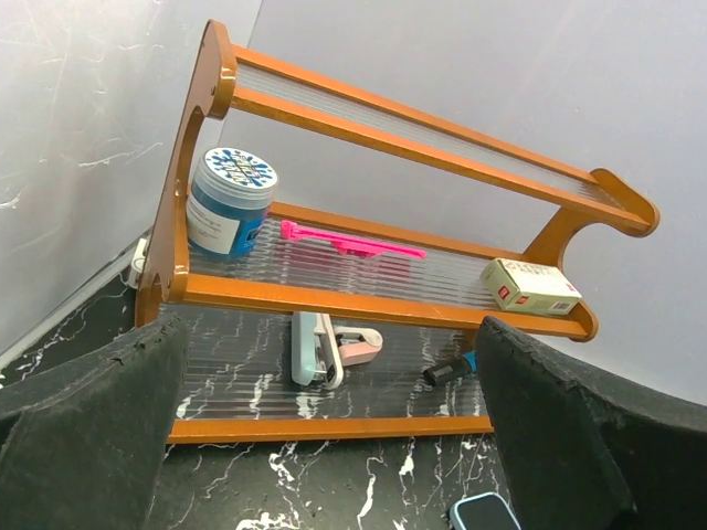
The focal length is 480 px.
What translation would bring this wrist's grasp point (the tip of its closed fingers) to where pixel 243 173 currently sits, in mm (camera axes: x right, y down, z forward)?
(-79, -90, 222)

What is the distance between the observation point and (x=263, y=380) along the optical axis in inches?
19.91

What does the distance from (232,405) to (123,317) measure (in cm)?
15.3

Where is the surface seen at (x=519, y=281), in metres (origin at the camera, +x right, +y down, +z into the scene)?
(0.180, 0.018, 0.525)

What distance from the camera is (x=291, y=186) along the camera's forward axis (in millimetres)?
810

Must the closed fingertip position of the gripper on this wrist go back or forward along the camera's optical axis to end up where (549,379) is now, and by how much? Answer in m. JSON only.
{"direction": "back", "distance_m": 0.050}

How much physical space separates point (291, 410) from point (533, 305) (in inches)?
11.37

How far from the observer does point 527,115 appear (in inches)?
26.93

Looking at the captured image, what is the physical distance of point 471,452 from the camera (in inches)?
22.21

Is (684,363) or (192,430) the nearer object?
(192,430)

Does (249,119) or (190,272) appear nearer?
(190,272)

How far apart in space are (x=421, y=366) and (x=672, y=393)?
1.720ft

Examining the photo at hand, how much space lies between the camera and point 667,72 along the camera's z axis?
2.062ft

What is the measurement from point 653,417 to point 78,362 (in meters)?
0.107

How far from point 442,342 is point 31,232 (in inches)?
20.28

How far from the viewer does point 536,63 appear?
652mm

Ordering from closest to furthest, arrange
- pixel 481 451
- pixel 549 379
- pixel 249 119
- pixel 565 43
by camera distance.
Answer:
pixel 549 379
pixel 481 451
pixel 565 43
pixel 249 119

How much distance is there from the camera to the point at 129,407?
0.347 ft

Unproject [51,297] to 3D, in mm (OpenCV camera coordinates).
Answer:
(-314, 34, 482)

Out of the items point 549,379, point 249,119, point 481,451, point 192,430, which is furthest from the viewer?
point 249,119

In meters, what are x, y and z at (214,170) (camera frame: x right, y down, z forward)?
(-0.105, -0.071, 0.357)

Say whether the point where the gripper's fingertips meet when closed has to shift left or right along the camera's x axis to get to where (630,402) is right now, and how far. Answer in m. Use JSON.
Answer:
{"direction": "right", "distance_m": 0.054}

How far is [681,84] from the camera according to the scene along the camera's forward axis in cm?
63.3

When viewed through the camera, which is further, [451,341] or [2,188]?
[451,341]

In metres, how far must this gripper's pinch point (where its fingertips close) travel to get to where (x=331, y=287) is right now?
0.280

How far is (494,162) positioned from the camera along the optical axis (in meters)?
0.476

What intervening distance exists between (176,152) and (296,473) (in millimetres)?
311
